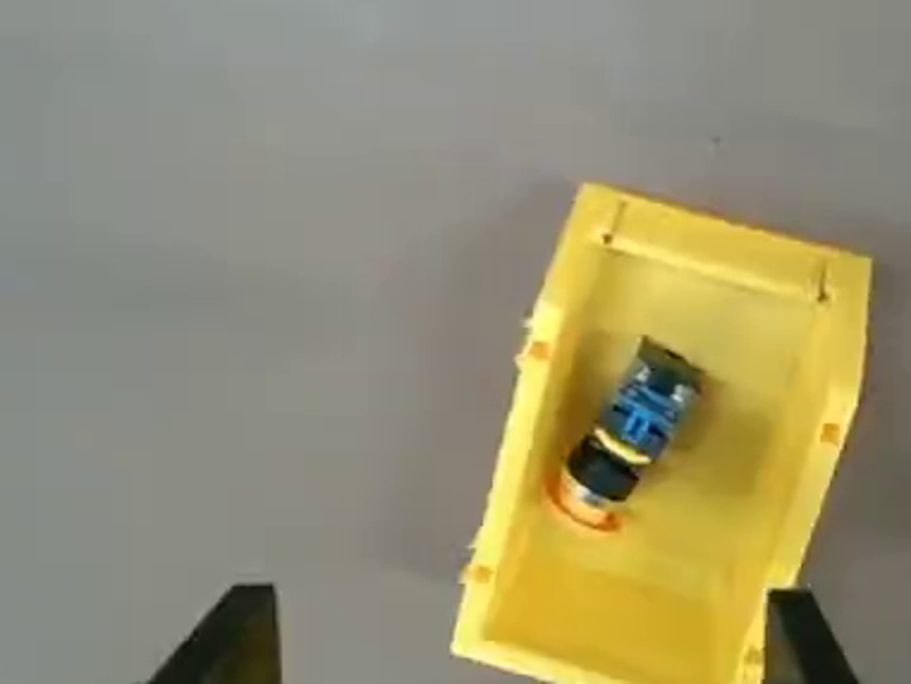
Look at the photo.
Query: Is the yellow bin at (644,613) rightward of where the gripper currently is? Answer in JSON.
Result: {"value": true}
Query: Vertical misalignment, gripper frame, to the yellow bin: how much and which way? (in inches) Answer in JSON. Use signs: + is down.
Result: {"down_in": 4.1}
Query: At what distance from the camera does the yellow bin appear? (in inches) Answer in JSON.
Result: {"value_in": 15.3}
